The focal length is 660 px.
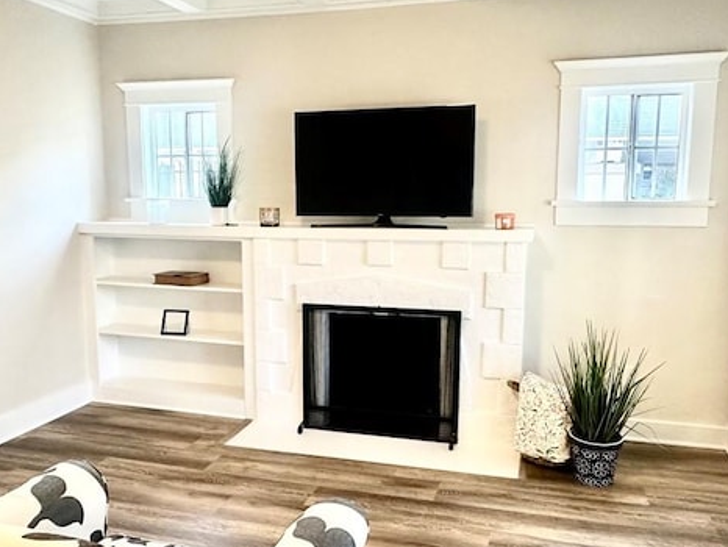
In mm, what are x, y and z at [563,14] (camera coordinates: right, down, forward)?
(1125, -1460, 3823)

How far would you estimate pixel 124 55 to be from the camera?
4.56 m

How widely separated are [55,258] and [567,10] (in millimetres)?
3476

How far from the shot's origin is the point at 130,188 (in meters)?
4.68

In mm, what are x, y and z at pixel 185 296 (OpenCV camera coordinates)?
(-1258, 161, 4606)

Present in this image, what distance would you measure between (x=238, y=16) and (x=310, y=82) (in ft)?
2.15

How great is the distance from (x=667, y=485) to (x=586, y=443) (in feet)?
1.59

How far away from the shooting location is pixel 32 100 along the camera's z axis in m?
4.00

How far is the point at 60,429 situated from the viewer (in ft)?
13.3

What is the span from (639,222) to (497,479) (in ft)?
5.46

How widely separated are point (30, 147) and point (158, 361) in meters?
1.66

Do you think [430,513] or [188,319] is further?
[188,319]

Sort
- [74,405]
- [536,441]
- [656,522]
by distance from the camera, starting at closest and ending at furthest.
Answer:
[656,522], [536,441], [74,405]

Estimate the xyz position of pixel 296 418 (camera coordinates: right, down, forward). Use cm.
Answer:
(-43, 91, 413)

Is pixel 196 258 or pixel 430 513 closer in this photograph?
pixel 430 513

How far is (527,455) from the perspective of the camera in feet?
11.7

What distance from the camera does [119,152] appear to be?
467 centimetres

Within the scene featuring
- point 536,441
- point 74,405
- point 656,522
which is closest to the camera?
point 656,522

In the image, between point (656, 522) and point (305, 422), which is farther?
point (305, 422)

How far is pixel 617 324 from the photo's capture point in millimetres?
3929

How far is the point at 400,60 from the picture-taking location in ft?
13.3

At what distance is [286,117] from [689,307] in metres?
2.69

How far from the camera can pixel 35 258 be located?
13.3ft
